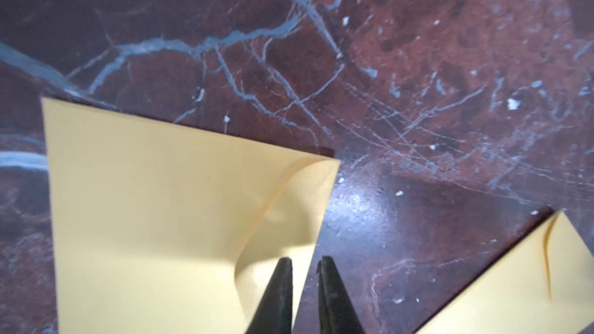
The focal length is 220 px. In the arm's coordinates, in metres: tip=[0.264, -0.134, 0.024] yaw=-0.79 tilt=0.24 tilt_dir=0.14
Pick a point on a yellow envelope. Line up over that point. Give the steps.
Yellow envelope: at (181, 208)
Where the gripper would land: (301, 245)
Gap right in the picture ≈ -0.052 m
Gap up in the picture ≈ 0.023 m
Picture right, in the arm's axes = (cos(yaw), sin(yaw)) = (cos(-0.79), sin(-0.79)) = (0.704, -0.710)
Picture up, in the arm's axes = (-sin(yaw), cos(yaw)) = (0.710, 0.704)
Move = gap right * picture right + gap up * picture up = -0.052 * (0.704, -0.710) + 0.023 * (0.710, 0.704) = (-0.020, 0.053) m
Goal = tip + move = (0.264, -0.134) + (-0.020, 0.053) = (0.244, -0.081) m
Length of the move = sqrt((-0.020)^2 + 0.053^2) = 0.057 m
Lined up already (within 0.02 m)? 0.057 >= 0.02, so no
